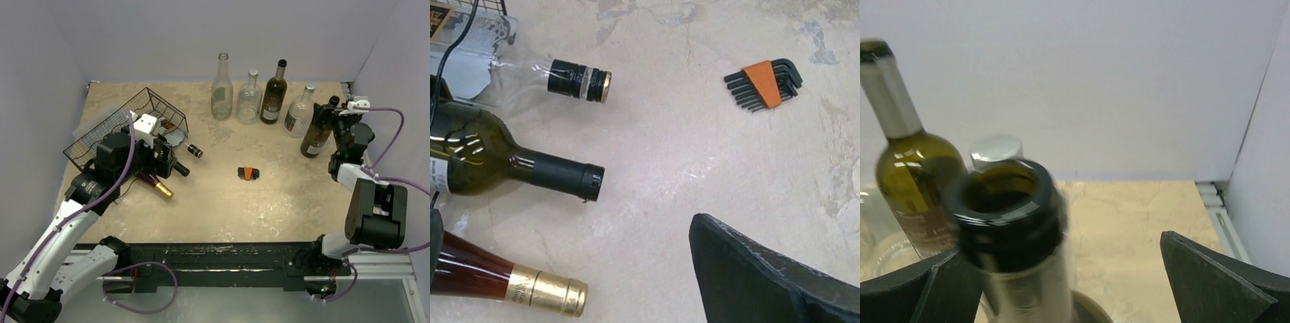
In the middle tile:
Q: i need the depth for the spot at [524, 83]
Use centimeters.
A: Estimated at 34.9 centimeters.
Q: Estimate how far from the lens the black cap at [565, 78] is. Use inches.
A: 13.7 inches.
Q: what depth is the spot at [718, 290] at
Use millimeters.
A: About 123 millimeters from the camera.
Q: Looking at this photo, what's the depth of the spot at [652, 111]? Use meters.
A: Its depth is about 0.430 meters.
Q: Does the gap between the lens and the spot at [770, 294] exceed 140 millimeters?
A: no
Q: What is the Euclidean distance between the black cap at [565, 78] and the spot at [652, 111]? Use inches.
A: Roughly 4.4 inches in a straight line.
